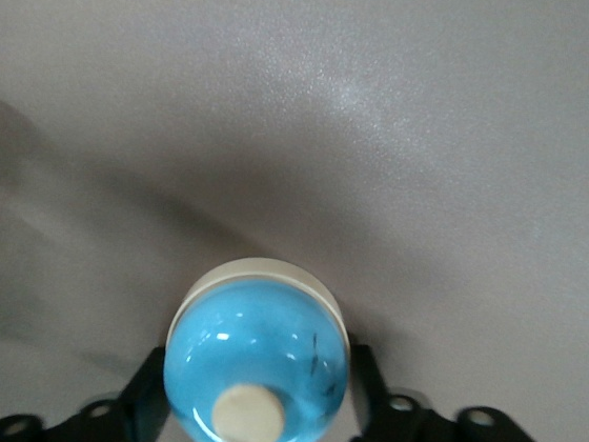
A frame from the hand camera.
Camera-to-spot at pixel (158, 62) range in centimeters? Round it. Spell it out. Thirteen centimetres
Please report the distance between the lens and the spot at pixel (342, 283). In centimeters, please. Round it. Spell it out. Fifteen centimetres
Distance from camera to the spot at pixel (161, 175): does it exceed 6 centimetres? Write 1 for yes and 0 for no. 1
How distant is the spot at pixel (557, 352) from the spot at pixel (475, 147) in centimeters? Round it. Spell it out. Nine centimetres
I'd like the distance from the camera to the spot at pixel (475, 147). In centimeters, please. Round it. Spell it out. Fourteen centimetres
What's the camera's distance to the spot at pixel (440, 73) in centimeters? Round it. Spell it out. Thirteen centimetres
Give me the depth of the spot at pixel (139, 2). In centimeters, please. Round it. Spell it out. Twelve centimetres
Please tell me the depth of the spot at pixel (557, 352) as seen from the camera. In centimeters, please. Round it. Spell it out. Fifteen centimetres
